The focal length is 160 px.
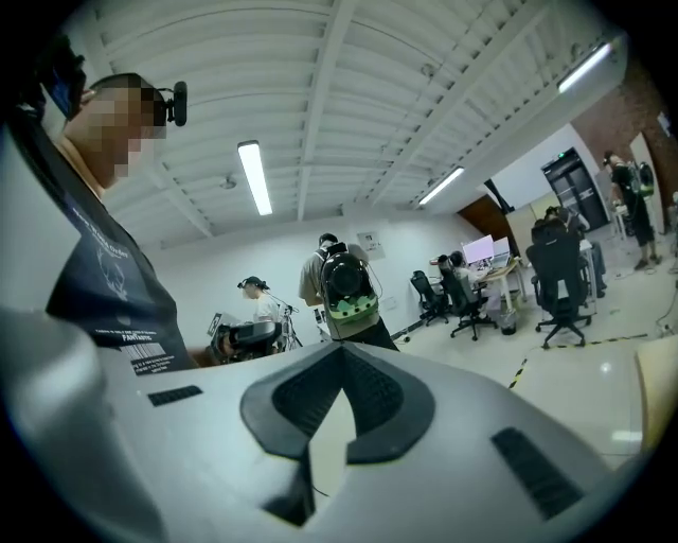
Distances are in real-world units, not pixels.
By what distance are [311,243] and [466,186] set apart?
3750mm

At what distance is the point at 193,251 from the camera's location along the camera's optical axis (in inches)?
90.62

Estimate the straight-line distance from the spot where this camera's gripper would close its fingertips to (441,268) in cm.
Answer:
227.9

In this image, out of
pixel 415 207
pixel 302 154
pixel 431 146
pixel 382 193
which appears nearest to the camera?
pixel 302 154

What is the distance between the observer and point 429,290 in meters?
2.77

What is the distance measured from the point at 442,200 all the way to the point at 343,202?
2685 mm

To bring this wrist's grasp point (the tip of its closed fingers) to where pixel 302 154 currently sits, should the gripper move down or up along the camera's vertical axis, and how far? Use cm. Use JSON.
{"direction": "up", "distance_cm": 141.6}

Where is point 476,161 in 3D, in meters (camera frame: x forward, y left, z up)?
(2.260, -2.660, 2.113)

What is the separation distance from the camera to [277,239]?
2816mm

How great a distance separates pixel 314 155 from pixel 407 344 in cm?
321.9

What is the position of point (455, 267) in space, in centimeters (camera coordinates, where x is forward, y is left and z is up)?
(193.1, -154.8, 0.7)

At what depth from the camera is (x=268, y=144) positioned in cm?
146.4

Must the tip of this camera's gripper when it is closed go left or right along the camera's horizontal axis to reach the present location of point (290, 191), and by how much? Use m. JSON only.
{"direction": "left", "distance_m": 0.834}

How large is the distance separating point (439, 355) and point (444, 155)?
334.8 centimetres

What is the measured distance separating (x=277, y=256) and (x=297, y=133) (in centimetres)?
194.5

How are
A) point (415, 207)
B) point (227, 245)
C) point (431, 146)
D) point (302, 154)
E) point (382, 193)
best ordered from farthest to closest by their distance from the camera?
point (415, 207) → point (382, 193) → point (227, 245) → point (431, 146) → point (302, 154)

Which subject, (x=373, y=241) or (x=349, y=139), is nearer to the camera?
(x=349, y=139)

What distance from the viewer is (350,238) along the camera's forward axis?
3188 millimetres

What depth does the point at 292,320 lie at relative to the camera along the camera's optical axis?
8.370ft

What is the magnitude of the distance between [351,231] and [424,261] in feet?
6.21

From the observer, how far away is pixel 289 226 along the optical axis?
2.94 m

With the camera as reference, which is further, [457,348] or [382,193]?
[382,193]

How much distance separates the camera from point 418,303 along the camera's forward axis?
10.554ft

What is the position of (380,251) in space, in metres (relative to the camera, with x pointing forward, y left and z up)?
(3.241, -0.804, 0.340)

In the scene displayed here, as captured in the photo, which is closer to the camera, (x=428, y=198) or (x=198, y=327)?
(x=198, y=327)

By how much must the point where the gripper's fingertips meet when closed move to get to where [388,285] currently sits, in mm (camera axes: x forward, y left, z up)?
(3007, -932, -296)

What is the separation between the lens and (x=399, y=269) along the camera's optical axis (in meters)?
3.29
